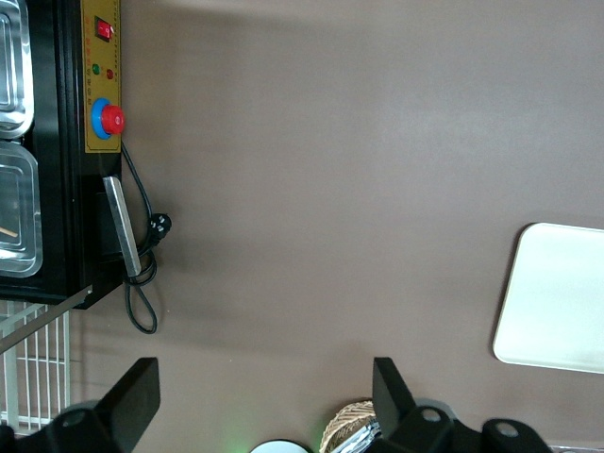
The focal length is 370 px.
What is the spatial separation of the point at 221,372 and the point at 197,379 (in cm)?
4.8

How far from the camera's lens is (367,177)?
1.946 feet

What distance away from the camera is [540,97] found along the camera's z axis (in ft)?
1.845

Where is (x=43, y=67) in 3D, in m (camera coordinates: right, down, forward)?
(-0.307, -0.193, 0.430)

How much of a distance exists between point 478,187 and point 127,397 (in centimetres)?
60.0

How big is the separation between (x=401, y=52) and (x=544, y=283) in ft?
1.478

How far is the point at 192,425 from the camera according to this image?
69.8 centimetres

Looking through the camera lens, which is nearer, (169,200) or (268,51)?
(268,51)

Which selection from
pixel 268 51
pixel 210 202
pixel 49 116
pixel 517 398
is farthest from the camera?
pixel 517 398

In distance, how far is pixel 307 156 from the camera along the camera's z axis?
0.588 meters

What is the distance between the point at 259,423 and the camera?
0.692 m

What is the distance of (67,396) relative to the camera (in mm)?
692

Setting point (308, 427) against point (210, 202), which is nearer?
point (210, 202)

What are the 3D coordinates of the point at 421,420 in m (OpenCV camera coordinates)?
(0.030, 0.048, 0.092)

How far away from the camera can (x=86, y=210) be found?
0.491 m

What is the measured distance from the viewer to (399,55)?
55.3cm

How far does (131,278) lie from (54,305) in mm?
131

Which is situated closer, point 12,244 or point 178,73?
point 12,244

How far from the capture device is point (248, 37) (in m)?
0.556

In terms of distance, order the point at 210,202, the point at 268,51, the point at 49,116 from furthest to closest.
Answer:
the point at 210,202 > the point at 268,51 > the point at 49,116

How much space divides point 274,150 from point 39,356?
0.571 metres

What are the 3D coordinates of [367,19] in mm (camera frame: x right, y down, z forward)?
(94, -318, 545)

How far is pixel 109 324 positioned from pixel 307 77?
54.9 cm
